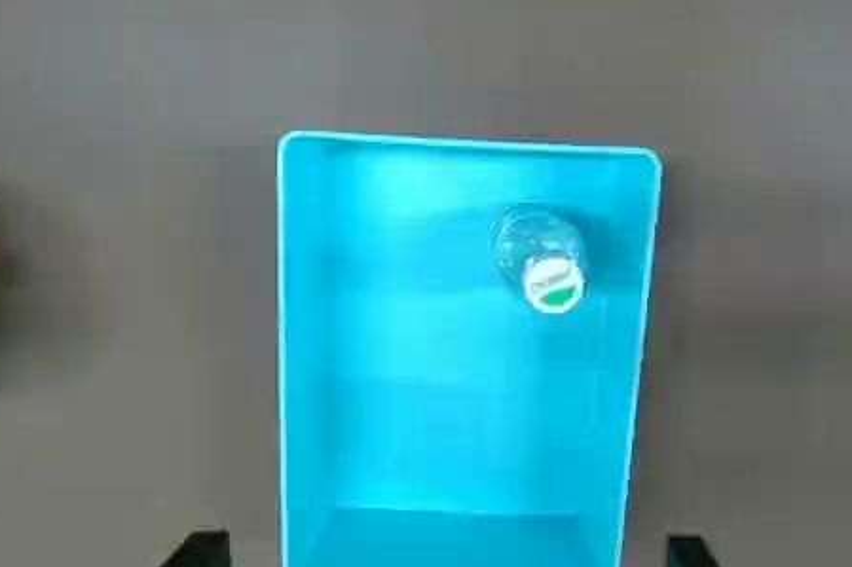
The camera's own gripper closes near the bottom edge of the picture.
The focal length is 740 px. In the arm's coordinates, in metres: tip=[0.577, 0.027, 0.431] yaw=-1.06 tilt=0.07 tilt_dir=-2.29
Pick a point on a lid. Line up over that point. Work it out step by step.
Lid: pixel (553, 279)
Spot straight below the gripper: (476, 265)
Offset right in the picture ≈ 0.045 m
Offset up in the picture ≈ 0.016 m
Picture right, in the arm's axes = (cos(yaw), sin(yaw)) = (cos(-1.06), sin(-1.06)) = (0.489, -0.872)
Picture up, in the arm's axes = (-sin(yaw), cos(yaw)) = (0.872, 0.489)
Move = offset right * picture right + offset up * picture up = 0.045 * (0.489, -0.872) + 0.016 * (0.872, 0.489) = (0.036, -0.031) m
Goal = tip + move = (0.577, 0.027) + (0.036, -0.031) = (0.613, -0.004) m
Length of the move = sqrt(0.036^2 + (-0.031)^2) = 0.048 m
Lined up before the move (within 0.02 m)? 0.048 >= 0.02, so no
